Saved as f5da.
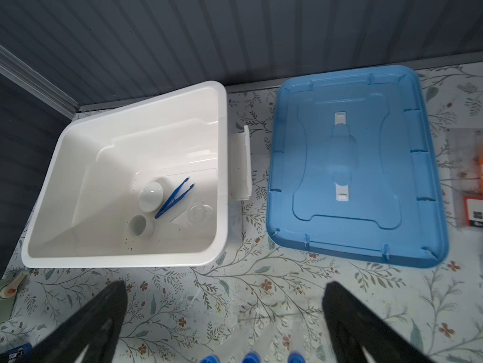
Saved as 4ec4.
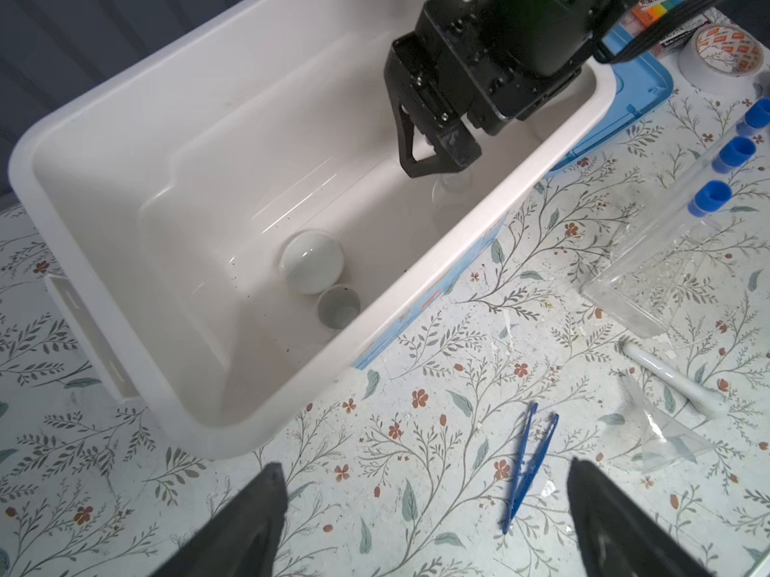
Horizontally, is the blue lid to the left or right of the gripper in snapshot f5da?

right

